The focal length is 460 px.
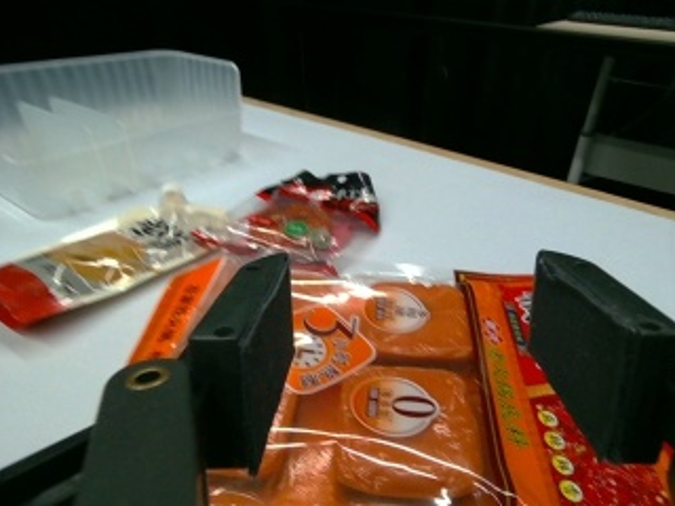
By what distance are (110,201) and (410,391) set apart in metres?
0.33

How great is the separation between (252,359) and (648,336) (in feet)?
0.19

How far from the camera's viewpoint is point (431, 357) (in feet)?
0.74

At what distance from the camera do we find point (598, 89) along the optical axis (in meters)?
1.48

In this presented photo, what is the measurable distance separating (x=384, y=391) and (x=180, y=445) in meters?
0.16

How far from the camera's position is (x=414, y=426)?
0.18m

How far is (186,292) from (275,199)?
13.2cm

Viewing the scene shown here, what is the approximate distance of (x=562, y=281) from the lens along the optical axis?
8.4cm

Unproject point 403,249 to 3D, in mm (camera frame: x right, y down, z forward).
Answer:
(51, -2, 348)

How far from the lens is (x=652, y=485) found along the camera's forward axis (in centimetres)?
17.7

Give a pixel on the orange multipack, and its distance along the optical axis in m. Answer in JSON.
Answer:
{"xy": [391, 401], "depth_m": 0.197}

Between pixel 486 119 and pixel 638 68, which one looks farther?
pixel 486 119

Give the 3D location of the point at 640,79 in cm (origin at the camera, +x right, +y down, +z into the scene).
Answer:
(112.6, -64.9, 161.3)

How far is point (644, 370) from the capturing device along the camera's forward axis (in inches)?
2.57

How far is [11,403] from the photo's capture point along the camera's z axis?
229 millimetres

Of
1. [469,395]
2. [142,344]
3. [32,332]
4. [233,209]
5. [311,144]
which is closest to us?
[469,395]

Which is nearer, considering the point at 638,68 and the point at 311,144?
the point at 311,144

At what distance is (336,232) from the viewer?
1.143 ft
